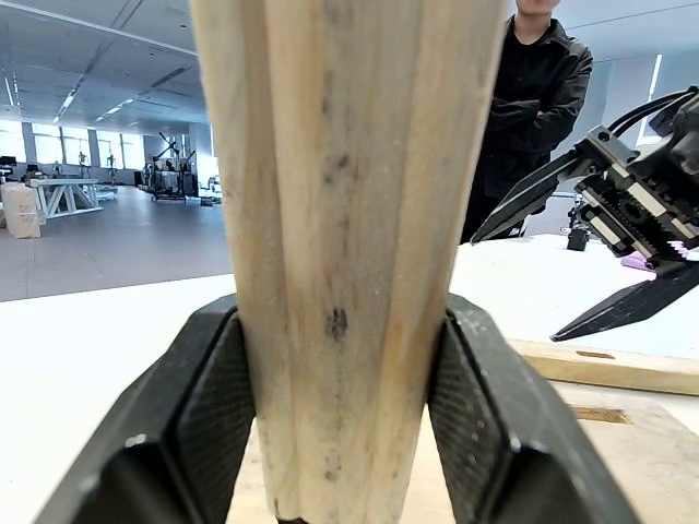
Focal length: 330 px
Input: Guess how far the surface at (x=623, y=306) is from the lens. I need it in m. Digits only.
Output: 0.167
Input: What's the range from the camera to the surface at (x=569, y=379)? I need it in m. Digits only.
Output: 0.269
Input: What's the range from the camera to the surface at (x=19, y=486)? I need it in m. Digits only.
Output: 0.147
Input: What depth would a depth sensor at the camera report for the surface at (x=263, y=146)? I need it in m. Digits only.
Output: 0.056
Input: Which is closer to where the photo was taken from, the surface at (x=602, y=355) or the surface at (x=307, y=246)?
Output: surface at (x=307, y=246)
